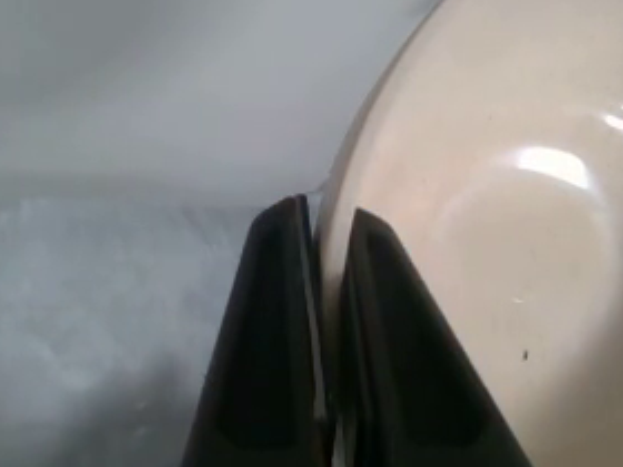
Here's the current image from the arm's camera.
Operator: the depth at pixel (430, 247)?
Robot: I'd say 16.4 centimeters.
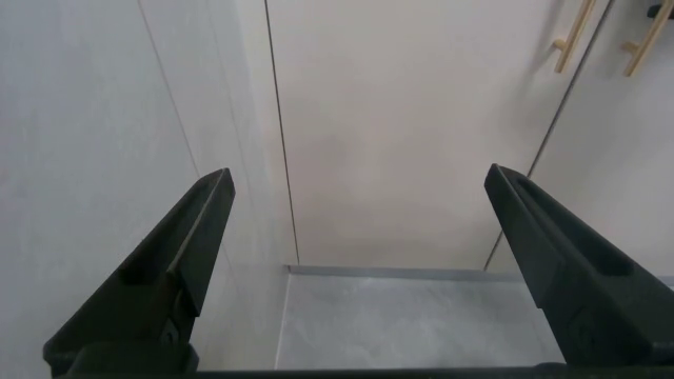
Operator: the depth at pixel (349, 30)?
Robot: I'd say 43.3 centimeters.
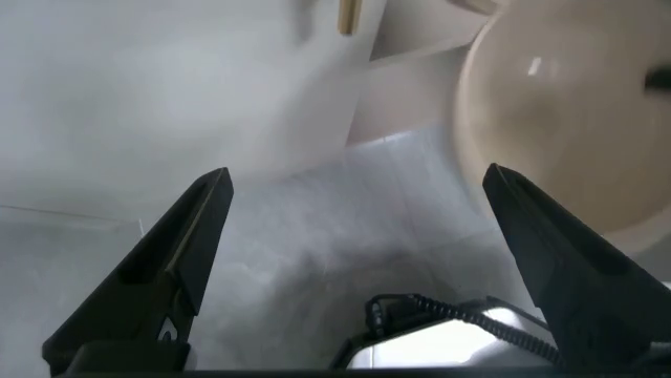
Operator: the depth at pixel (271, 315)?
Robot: I'd say 72.9 centimeters.
